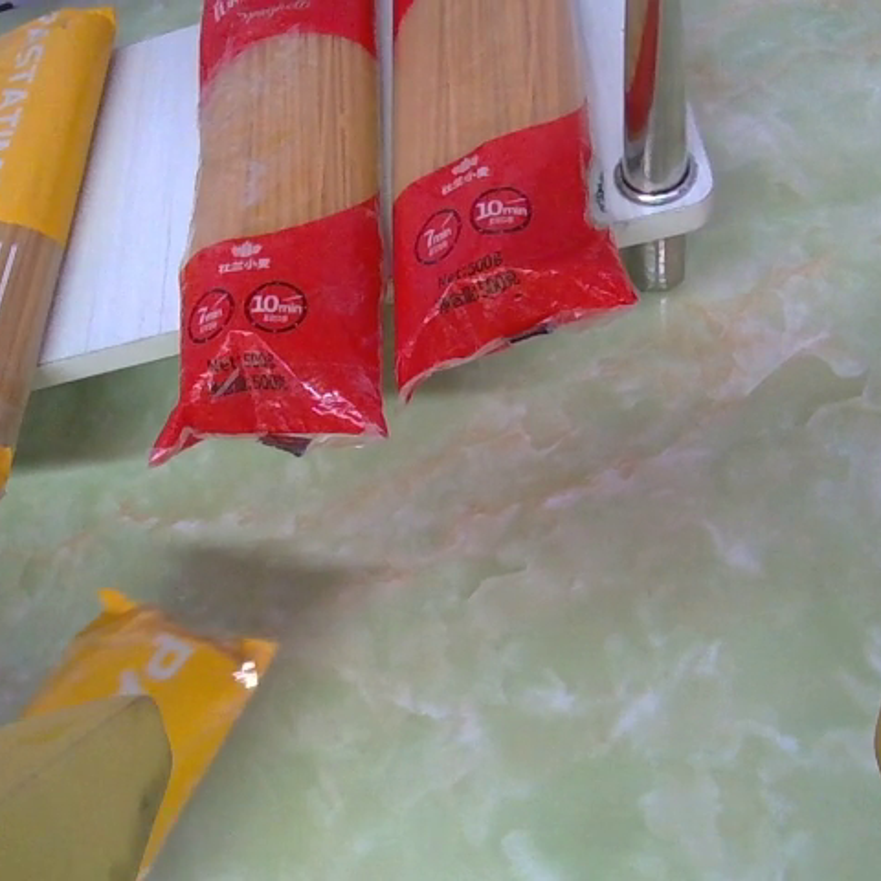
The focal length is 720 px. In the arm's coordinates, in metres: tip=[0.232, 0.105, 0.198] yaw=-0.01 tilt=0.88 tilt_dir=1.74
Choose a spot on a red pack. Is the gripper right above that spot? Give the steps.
Red pack: pixel (503, 261)
Spot straight below the gripper: (635, 747)
Offset right in the image ≈ -0.019 m
Offset up in the image ≈ 0.139 m
Image right, in the arm's axes = (cos(yaw), sin(yaw)) = (cos(-0.01), sin(-0.01)) = (1.000, -0.010)
Image up, in the arm's axes = (-sin(yaw), cos(yaw)) = (0.010, 1.000)
Move = offset right * image right + offset up * image up = -0.019 * (1.000, -0.010) + 0.139 * (0.010, 1.000) = (-0.018, 0.139) m
New position = tip + move = (0.232, 0.105) + (-0.018, 0.139) = (0.214, 0.244) m
Distance to move = sqrt((-0.018)^2 + 0.139^2) = 0.140 m
Lined up (within 0.02 m)? 0.140 >= 0.02, so no
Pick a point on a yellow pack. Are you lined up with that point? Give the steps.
Yellow pack: pixel (200, 680)
Spot straight below the gripper: (635, 747)
Offset right in the image ≈ -0.130 m
Offset up in the image ≈ 0.022 m
Image right, in the arm's axes = (cos(yaw), sin(yaw)) = (cos(-0.01), sin(-0.01)) = (1.000, -0.010)
Image up, in the arm's axes = (-sin(yaw), cos(yaw)) = (0.010, 1.000)
Move = offset right * image right + offset up * image up = -0.130 * (1.000, -0.010) + 0.022 * (0.010, 1.000) = (-0.130, 0.023) m
New position = tip + move = (0.232, 0.105) + (-0.130, 0.023) = (0.102, 0.128) m
Distance to move = sqrt((-0.130)^2 + 0.023^2) = 0.132 m
Lined up (within 0.02 m)? 0.132 >= 0.02, so no
